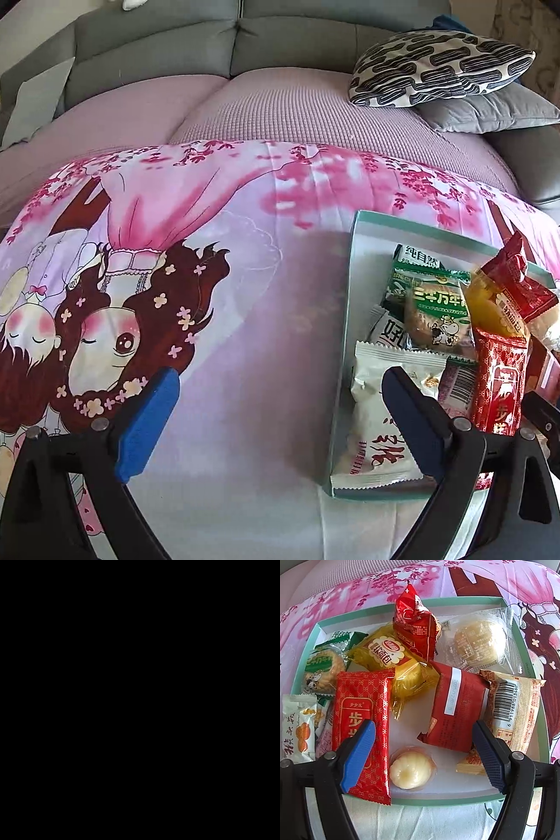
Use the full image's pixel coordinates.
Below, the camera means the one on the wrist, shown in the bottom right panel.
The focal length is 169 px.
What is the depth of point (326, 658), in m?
0.160
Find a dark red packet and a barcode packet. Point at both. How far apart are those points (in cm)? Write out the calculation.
Dark red packet: at (454, 702), depth: about 13.4 cm
Barcode packet: at (515, 702), depth: about 11.6 cm
Offset in the image plane: about 4.6 cm
Depth offset = 13.4 - 11.6 = 1.8 cm
Total distance = sqrt(offset in the image plane^2 + depth offset^2) = sqrt(4.6^2 + 1.8^2) = 4.9 cm
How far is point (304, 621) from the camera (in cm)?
28.7
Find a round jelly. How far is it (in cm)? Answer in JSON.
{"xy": [410, 768], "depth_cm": 11.8}
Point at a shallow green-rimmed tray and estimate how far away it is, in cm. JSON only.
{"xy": [370, 611], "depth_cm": 22.3}
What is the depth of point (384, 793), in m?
0.113
